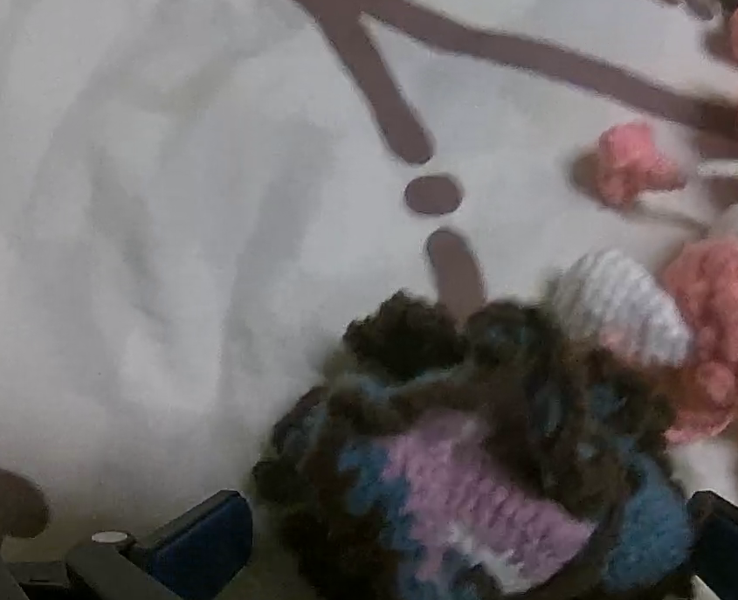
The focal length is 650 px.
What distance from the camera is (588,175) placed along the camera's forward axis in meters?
0.167

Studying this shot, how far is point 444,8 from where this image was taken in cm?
17.7

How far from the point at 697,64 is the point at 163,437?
18.5 cm

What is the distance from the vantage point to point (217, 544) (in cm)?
12.5

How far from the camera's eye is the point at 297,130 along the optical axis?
0.556 feet

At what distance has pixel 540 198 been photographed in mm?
167

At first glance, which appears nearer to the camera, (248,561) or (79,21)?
(248,561)

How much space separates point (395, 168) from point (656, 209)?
0.072 m

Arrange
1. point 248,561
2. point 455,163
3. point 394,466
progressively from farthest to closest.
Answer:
1. point 455,163
2. point 248,561
3. point 394,466

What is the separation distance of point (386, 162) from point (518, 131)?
0.037 meters

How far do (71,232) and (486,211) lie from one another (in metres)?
0.110

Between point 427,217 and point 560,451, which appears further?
point 427,217

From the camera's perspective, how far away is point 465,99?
0.172 m

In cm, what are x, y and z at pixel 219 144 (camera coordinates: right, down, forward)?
(-4.0, -4.1, 16.8)

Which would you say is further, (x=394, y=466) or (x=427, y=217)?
(x=427, y=217)

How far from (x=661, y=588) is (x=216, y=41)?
7.02 inches

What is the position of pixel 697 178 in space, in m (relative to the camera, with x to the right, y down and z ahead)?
(0.091, -0.036, 0.164)

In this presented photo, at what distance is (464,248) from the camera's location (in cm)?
16.5

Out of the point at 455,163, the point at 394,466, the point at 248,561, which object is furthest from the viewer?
the point at 455,163

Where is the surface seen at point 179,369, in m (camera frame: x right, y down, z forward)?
(-0.047, 0.017, 0.157)

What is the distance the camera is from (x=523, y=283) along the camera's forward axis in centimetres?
16.2

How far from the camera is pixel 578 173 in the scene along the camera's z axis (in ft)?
0.550

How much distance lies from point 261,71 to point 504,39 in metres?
0.069
